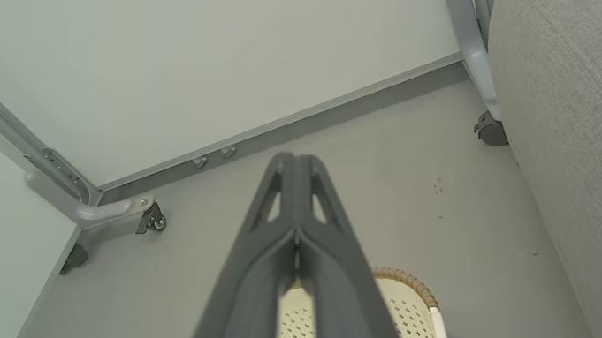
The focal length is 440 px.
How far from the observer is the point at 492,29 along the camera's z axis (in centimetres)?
51.6

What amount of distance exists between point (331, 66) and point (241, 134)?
0.862 feet

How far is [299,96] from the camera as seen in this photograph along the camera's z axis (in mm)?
895

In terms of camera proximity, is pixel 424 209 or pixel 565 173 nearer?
pixel 565 173

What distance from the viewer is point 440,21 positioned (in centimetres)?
77.7

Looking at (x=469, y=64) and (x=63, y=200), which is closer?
(x=469, y=64)

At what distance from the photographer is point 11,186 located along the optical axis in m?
0.87

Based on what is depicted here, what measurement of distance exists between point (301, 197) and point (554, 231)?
41.7 centimetres

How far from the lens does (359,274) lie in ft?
0.25

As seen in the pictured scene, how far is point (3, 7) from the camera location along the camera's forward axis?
2.520 ft

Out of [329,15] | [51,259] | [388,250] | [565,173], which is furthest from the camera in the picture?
[51,259]

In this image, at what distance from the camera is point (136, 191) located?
113.2cm

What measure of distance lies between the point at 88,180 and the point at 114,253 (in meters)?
0.21

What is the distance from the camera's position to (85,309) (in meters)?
0.93

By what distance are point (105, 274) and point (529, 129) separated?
0.91 m

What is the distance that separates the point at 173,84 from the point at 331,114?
1.164 ft

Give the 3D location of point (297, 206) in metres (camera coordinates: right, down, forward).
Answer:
(-0.001, 0.007, 0.090)

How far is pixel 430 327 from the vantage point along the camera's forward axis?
50.7 cm

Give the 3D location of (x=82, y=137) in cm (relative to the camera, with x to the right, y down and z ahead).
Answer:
(-51.3, -7.5, 99.2)

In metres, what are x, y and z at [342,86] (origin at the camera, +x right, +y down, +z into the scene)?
(0.086, -0.170, 0.877)

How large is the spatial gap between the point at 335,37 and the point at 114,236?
0.72 meters

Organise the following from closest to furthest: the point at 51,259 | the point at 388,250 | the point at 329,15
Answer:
the point at 388,250 < the point at 329,15 < the point at 51,259
